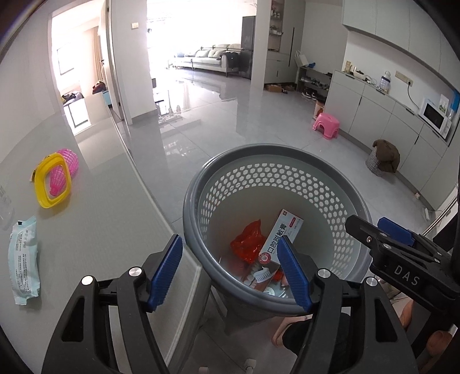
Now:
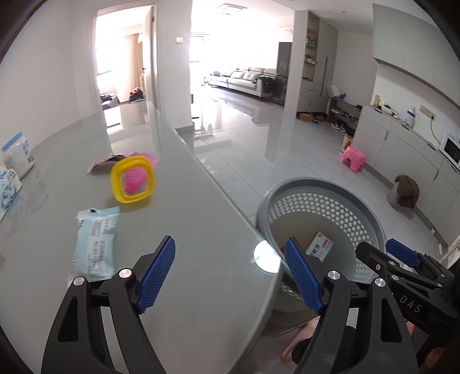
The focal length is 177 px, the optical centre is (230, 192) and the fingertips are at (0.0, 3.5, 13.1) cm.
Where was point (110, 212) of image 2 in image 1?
[31, 222]
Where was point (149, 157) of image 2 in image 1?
[67, 153]
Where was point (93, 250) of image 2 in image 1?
[19, 265]
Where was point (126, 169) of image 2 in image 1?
[49, 170]
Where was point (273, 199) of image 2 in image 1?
[214, 174]
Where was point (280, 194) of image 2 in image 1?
[223, 167]
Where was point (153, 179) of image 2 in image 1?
[69, 177]
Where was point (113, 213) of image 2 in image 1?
[32, 222]
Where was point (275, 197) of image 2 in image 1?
[216, 171]
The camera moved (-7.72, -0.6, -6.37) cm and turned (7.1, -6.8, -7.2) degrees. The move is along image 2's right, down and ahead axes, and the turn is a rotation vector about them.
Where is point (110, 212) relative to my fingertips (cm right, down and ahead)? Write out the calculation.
Same point in image 1: (31, 222)
Lens distortion: too large to triangulate
Depth ≈ 19.1 cm
Right of the camera ≈ -15.7 cm
Down from the camera ≈ 2.6 cm
Offset = (right, down, depth) − fingertips = (-15.7, 2.6, 19.1) − (0.0, 3.5, 13.1) = (-15.7, -0.9, 6.0) cm
Between the fingers? no
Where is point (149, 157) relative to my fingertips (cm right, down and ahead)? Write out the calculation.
Same point in image 1: (67, 153)
Lens distortion: too large to triangulate
Depth ≈ 27.6 cm
Right of the camera ≈ -13.8 cm
Down from the camera ≈ -6.1 cm
Offset = (right, down, depth) − fingertips = (-13.8, -6.1, 27.6) − (0.0, 3.5, 13.1) = (-13.8, -9.6, 14.5) cm
Between the fingers? no
